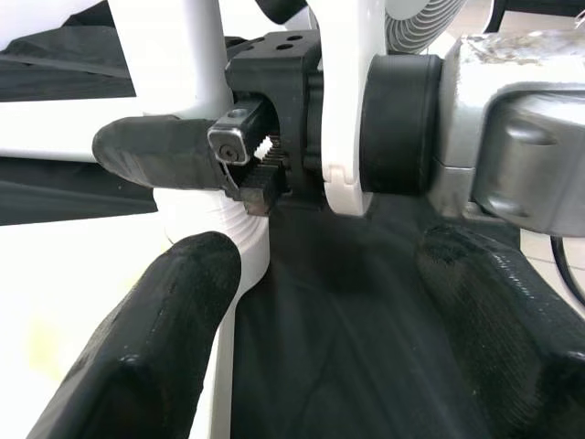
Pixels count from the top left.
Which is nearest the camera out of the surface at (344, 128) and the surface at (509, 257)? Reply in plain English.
The surface at (509, 257).
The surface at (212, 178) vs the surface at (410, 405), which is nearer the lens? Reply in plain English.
The nearer one is the surface at (212, 178).
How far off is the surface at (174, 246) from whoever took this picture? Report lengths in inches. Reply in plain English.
Roughly 3.3 inches.
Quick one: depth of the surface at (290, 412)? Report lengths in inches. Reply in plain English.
It's 6.1 inches away.
